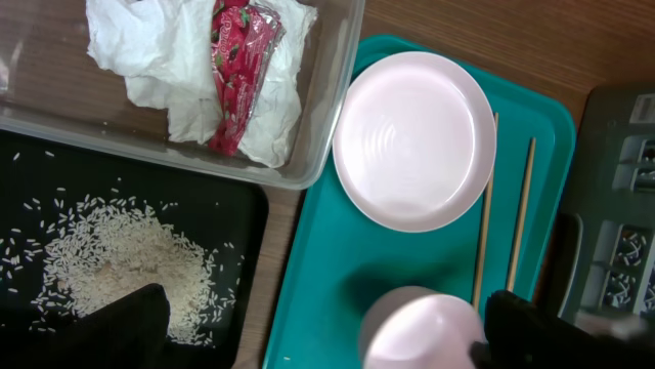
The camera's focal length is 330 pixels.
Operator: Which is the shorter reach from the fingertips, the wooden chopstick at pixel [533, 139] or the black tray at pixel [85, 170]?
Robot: That would be the black tray.
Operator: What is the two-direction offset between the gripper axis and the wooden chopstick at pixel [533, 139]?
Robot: The gripper should go 249 mm right and 54 mm down.
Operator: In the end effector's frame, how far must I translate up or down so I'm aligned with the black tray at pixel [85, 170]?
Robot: The up/down offset of the black tray at pixel [85, 170] from the tool axis, in the gripper's frame, is 45 mm down.
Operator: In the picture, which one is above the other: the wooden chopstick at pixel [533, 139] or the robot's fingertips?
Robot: The wooden chopstick at pixel [533, 139] appears above the robot's fingertips in the picture.
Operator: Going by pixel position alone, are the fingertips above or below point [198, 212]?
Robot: In the image, the fingertips are below point [198, 212].
